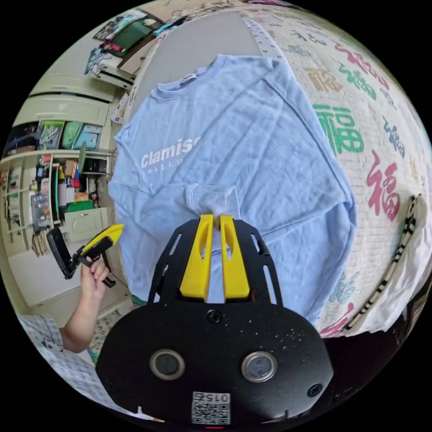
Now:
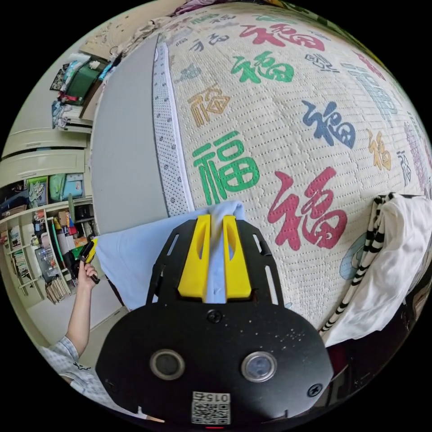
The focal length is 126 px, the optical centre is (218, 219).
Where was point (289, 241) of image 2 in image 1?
[375, 206]
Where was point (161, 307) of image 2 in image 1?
on the gripper
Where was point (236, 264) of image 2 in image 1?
moved
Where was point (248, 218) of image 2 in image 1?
[354, 175]
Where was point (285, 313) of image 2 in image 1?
on the gripper
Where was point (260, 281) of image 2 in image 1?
on the gripper
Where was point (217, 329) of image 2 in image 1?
on the gripper
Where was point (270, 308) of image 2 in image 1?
on the gripper
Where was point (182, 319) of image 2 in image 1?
on the gripper
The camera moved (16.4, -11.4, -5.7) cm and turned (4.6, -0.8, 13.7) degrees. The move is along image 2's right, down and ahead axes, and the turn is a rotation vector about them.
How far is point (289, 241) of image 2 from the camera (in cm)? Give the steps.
Same point in image 1: (375, 206)
Lens distortion: too large to triangulate
Depth ≈ 17.0 cm
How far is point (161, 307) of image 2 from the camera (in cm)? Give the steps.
Same point in image 1: it moves with the camera, so can't triangulate
Depth ≈ 4.6 cm
